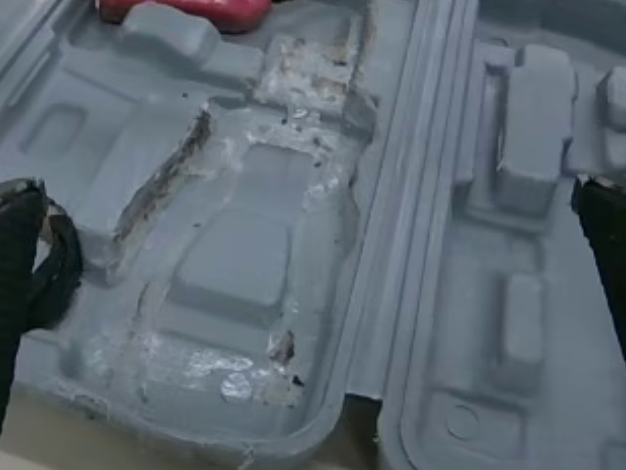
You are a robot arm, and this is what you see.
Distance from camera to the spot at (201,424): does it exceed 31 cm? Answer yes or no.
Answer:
no
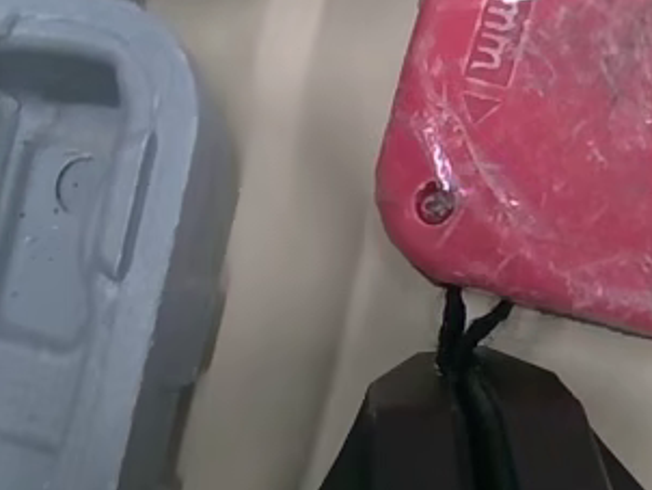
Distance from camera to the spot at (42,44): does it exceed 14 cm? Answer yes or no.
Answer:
no
